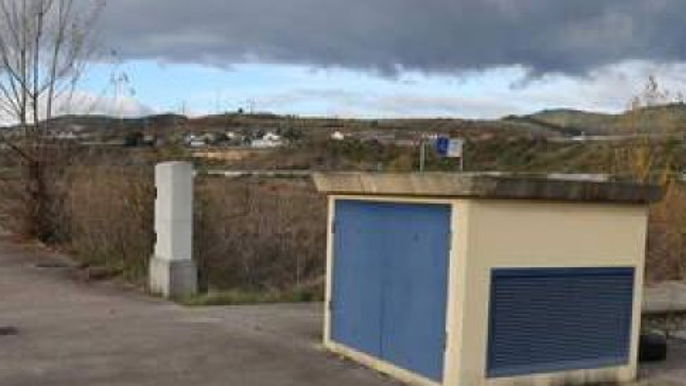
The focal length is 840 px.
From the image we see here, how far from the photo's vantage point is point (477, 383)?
21.2 feet

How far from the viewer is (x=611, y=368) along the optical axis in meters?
7.18

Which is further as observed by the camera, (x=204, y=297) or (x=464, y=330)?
(x=204, y=297)

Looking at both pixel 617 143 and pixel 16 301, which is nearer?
pixel 16 301

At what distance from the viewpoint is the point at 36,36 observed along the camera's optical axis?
57.8 ft

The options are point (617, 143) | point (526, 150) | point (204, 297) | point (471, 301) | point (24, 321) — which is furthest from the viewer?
point (526, 150)

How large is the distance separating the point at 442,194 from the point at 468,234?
1.27 ft

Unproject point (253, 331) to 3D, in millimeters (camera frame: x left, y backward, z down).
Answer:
(971, -8970, 1502)

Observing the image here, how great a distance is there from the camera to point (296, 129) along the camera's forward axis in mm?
65858

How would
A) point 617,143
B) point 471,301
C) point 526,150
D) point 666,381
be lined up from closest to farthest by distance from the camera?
point 471,301
point 666,381
point 617,143
point 526,150

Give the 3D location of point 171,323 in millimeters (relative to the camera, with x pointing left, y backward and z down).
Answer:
(1944, -9358, 1479)

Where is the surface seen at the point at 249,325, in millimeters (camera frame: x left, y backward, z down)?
(1052, -9279, 1491)

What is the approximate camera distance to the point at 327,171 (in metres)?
7.79

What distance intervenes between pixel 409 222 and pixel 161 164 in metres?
5.82

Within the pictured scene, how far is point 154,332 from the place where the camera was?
8.77 metres

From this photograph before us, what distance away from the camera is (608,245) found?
697cm

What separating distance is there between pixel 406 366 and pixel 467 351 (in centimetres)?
73

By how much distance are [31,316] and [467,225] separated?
232 inches

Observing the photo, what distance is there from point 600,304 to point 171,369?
3658 mm

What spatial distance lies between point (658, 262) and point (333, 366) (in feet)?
35.4

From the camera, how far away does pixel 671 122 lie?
53.0 feet

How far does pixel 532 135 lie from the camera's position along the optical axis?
71040mm
